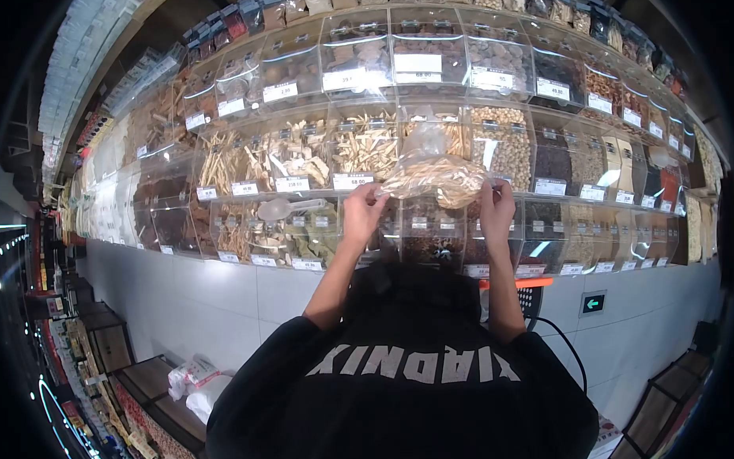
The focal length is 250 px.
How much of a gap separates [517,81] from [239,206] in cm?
93.8

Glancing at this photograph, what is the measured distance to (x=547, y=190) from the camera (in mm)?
489

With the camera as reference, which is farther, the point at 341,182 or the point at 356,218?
the point at 341,182

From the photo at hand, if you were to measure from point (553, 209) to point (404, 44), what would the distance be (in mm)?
619

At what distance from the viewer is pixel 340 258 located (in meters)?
0.458

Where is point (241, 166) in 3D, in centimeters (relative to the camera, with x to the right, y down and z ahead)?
(-41.2, -20.8, 70.9)

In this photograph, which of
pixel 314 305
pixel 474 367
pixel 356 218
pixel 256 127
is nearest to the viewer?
pixel 474 367

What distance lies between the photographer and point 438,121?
57.4 cm

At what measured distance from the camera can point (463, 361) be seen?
23.9cm

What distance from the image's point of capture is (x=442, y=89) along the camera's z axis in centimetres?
47.4

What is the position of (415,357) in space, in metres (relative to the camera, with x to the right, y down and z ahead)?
(0.058, 0.152, 0.259)

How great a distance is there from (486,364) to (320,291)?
314 mm

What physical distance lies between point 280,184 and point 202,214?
574 millimetres

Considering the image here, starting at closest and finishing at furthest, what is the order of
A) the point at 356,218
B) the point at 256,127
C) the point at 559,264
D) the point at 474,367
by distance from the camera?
the point at 474,367 → the point at 356,218 → the point at 559,264 → the point at 256,127

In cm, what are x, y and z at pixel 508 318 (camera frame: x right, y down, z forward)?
(25.8, 16.2, 37.1)

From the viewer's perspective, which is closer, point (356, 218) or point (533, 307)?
point (356, 218)

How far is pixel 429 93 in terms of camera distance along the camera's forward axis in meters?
0.502

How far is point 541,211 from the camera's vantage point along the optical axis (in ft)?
1.972

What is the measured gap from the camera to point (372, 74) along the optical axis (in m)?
0.483

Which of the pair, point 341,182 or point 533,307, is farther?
point 533,307

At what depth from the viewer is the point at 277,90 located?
20.35 inches

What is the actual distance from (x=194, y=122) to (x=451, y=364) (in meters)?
0.890

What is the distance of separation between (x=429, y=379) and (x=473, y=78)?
1.851 feet
